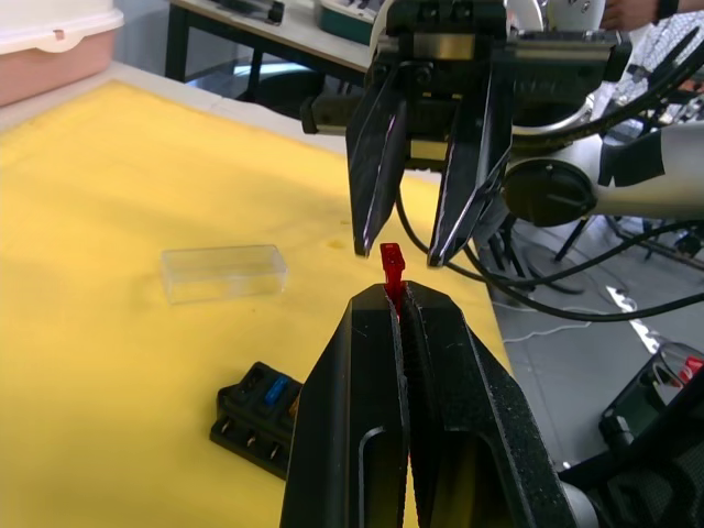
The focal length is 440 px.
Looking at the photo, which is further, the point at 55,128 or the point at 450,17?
the point at 55,128

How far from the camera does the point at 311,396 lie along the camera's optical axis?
0.208ft

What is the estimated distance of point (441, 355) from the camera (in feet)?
0.222

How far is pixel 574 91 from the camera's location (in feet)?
0.471

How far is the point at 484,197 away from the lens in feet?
0.360

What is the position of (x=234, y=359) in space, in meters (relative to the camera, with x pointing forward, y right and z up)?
(0.285, -0.077, -0.067)

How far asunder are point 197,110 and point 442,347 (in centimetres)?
60.8

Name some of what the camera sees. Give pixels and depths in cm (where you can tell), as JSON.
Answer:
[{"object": "small fuse", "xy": [393, 265], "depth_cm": 9.5}, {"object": "clear cover", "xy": [222, 274]}]

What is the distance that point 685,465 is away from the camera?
0.477 metres

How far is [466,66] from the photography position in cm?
13.8

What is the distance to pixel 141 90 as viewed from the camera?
1.929 feet

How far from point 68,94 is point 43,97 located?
3.0cm

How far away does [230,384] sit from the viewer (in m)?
0.270

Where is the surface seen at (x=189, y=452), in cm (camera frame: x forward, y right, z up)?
(23.0, -8.7, -10.6)

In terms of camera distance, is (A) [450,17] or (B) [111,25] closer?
(A) [450,17]

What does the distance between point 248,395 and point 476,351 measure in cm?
19.1

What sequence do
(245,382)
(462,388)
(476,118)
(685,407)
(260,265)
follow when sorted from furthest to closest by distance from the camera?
1. (685,407)
2. (260,265)
3. (245,382)
4. (476,118)
5. (462,388)

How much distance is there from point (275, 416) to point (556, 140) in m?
0.230
